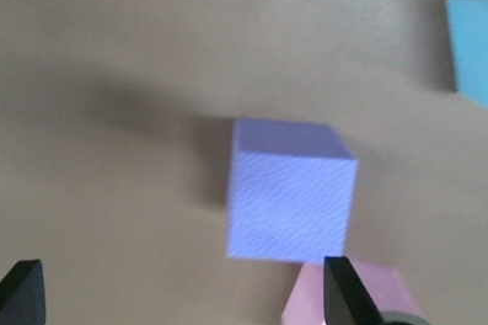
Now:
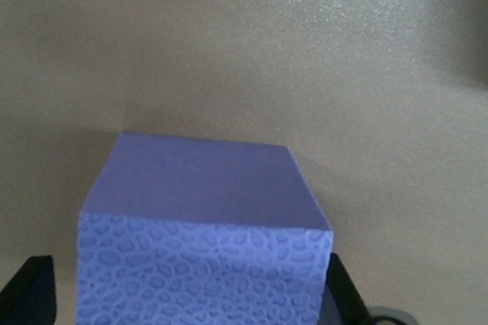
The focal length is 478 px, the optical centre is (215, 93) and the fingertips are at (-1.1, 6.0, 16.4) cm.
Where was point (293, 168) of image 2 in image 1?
[335, 135]
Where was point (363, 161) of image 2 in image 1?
[376, 133]
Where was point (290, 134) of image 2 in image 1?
[332, 117]
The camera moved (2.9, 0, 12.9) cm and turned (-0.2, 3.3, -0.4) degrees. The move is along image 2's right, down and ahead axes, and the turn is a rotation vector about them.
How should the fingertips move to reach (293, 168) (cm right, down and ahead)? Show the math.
Match in image 1: (335, 135)
Lens distortion: small
With the camera's turn undone = (335, 135) rotated by (0.2, -3.3, 0.4) degrees = (306, 134)
Parallax in y = 134 - 168 = -34 px
Pixels from centre = 134 - 93 = 41 px
Depth = (focal length * move down - pixels from centre * move ahead) / parallax = (478 * 0 - 41 * 12.9) / (-34) = (0 - 528.9) / (-34) = -528.9 / (-34) = 15.6 cm
Right of the camera = (x - centre x) * depth / focal length = (293 - 215) * 15.6 / 478 = 2.5 cm
Down from the camera = (y - centre y) * depth / focal length = (168 - 93) * 15.6 / 478 = 2.4 cm
Offset = (right, down, depth) - fingertips = (2.5, 2.4, 15.6) - (-1.1, 6.0, 16.4) = (3.6, -3.6, -0.8) cm
Between the fingers? no
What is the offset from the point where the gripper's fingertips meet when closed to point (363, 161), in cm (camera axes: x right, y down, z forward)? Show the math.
Match in image 1: (376, 133)
Lens distortion: small
With the camera's turn undone = (376, 133) rotated by (0.2, -3.3, 0.4) degrees = (346, 132)
Parallax in y = 132 - 161 = -29 px
Pixels from centre = 132 - 93 = 39 px
Depth = (focal length * move down - pixels from centre * move ahead) / parallax = (478 * 0 - 39 * 12.9) / (-29) = (0 - 503.1) / (-29) = -503.1 / (-29) = 17.3 cm
Right of the camera = (x - centre x) * depth / focal length = (363 - 215) * 17.3 / 478 = 5.4 cm
Down from the camera = (y - centre y) * depth / focal length = (161 - 93) * 17.3 / 478 = 2.5 cm
Offset = (right, down, depth) - fingertips = (5.4, 2.5, 17.3) - (-1.1, 6.0, 16.4) = (6.5, -3.5, 0.9) cm
Between the fingers? no
